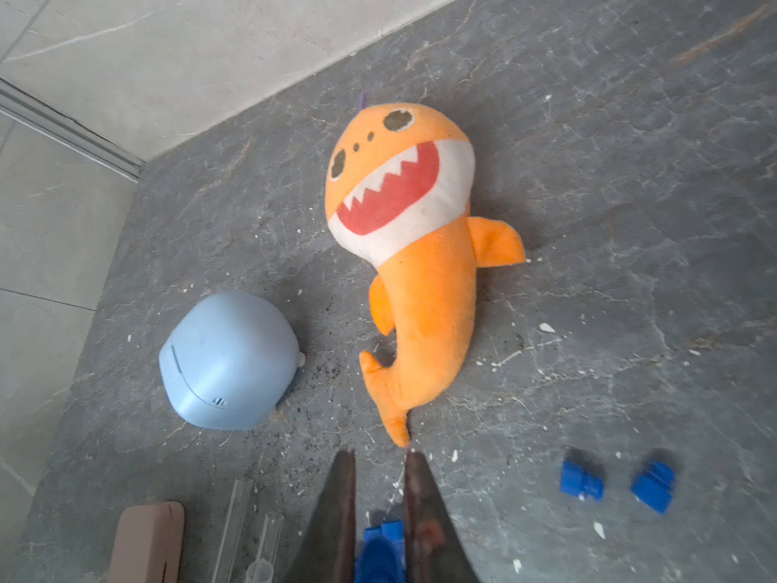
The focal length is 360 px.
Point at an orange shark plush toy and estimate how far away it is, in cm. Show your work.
Pixel: (402, 162)
Endpoints: (395, 103), (457, 373)
Size in pixels = √((457 - 395)² + (373 - 103)²) = 277 px
Physical size ≈ 17.8 cm
Depth = focal length · physical size / size in pixels = 360 · 17.8 / 277 = 23.1 cm
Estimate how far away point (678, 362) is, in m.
0.20
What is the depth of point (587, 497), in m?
0.20
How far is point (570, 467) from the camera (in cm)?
20.0
